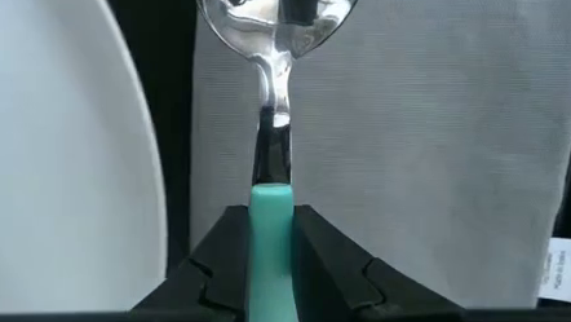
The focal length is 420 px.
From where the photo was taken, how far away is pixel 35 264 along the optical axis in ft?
0.414

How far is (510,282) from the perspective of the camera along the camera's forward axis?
156mm

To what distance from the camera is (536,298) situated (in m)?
0.160

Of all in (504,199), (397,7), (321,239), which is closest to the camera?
(321,239)

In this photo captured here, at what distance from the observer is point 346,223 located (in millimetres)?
144

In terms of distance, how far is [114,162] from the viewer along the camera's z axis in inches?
4.40

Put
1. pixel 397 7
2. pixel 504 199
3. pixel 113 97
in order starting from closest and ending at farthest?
pixel 113 97 < pixel 397 7 < pixel 504 199

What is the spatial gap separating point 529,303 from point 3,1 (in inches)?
7.68

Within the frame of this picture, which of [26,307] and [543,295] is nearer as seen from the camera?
[26,307]

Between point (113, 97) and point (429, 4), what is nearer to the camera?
point (113, 97)

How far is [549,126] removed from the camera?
145 mm

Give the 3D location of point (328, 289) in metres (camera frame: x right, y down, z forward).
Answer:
(0.007, 0.022, 0.073)

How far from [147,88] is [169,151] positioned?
21 mm

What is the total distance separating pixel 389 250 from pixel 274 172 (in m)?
0.067

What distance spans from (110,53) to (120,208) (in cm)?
4.3

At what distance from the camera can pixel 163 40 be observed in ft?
0.392

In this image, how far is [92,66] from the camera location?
10.4 cm

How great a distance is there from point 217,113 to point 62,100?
0.044 m

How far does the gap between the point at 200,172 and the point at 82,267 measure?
1.88 inches

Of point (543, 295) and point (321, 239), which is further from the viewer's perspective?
point (543, 295)

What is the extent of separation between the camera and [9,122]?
114mm

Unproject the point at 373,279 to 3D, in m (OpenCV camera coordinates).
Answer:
(0.014, 0.019, 0.069)

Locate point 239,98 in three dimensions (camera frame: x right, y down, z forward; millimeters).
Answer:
(-14, -18, 124)
